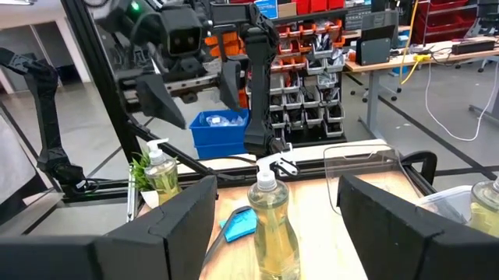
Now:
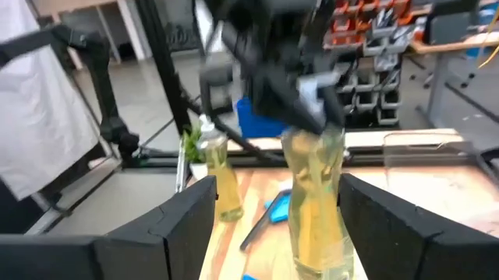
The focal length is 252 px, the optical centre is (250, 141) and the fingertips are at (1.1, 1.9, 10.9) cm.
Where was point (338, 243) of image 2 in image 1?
[291, 250]
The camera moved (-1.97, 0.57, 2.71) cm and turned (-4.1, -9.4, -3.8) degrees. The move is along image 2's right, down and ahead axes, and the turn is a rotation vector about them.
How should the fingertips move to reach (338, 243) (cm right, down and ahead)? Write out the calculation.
In image 1: (291, 250)
Lens distortion: too large to triangulate
Depth: about 27.0 cm
Right of the camera = (x - centre x) * depth / focal length = (338 - 250) * 27.0 / 252 = 9.4 cm
Down from the camera = (y - centre y) * depth / focal length = (243 - 141) * 27.0 / 252 = 10.9 cm
Offset = (right, down, depth) - fingertips = (9.4, 10.9, 27.0) - (1.1, 1.9, 10.9) = (8.3, 9.0, 16.1) cm
Is that point where the fingertips would close? no
